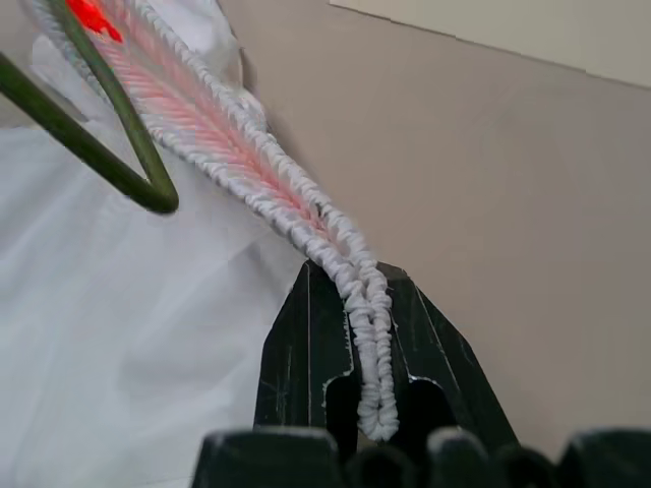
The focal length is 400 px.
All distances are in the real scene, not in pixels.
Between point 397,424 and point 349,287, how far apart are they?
23mm

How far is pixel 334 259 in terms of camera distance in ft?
0.233

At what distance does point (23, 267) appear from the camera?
0.182 meters

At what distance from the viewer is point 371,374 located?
2.45 inches

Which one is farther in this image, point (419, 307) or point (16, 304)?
point (16, 304)

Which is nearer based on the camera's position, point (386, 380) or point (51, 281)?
point (386, 380)

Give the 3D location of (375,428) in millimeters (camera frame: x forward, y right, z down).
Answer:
(62, 9, 29)

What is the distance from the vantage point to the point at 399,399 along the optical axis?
0.061 metres

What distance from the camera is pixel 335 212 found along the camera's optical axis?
0.078m

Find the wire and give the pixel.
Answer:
[131, 169]

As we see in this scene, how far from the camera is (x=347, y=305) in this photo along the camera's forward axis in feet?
0.216

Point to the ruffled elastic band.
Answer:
(355, 295)

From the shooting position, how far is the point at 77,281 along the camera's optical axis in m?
0.175

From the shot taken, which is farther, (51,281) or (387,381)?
(51,281)

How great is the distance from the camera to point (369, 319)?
66mm

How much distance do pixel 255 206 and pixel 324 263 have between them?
2.2cm

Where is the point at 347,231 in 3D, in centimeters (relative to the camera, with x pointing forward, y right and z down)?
(7.6, 0.5, -0.2)
